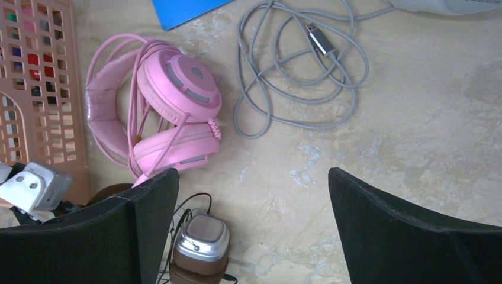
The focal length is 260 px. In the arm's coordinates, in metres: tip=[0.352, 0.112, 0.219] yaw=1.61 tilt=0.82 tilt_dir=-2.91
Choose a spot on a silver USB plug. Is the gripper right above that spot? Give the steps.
Silver USB plug: at (319, 41)
Spot straight below the gripper: (285, 143)
Error right in the image ≈ 0.042 m
Error up in the image ≈ 0.128 m
Image right, in the arm's axes = (cos(yaw), sin(yaw)) = (cos(1.61), sin(1.61)) = (-0.039, 0.999)
Image up, in the arm's axes = (-sin(yaw), cos(yaw)) = (-0.999, -0.039)
Move = error right * image right + error up * image up = 0.042 * (-0.039, 0.999) + 0.128 * (-0.999, -0.039) = (-0.130, 0.037) m
Target = tip + move = (0.352, 0.112) + (-0.130, 0.037) = (0.222, 0.149) m
Distance to move = sqrt((-0.130)^2 + 0.037^2) = 0.135 m
Lined up (within 0.02 m)? 0.135 >= 0.02, so no
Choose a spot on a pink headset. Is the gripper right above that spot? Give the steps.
Pink headset: at (173, 85)
Spot straight below the gripper: (285, 143)
Error right in the image ≈ -0.108 m
Error up in the image ≈ 0.067 m
Image right, in the arm's axes = (cos(yaw), sin(yaw)) = (cos(1.61), sin(1.61)) = (-0.039, 0.999)
Image up, in the arm's axes = (-sin(yaw), cos(yaw)) = (-0.999, -0.039)
Move = error right * image right + error up * image up = -0.108 * (-0.039, 0.999) + 0.067 * (-0.999, -0.039) = (-0.063, -0.111) m
Target = tip + move = (0.352, 0.112) + (-0.063, -0.111) = (0.289, 0.001) m
Distance to move = sqrt((-0.063)^2 + (-0.111)^2) = 0.128 m
Lined up (within 0.02 m)? 0.128 >= 0.02, so no
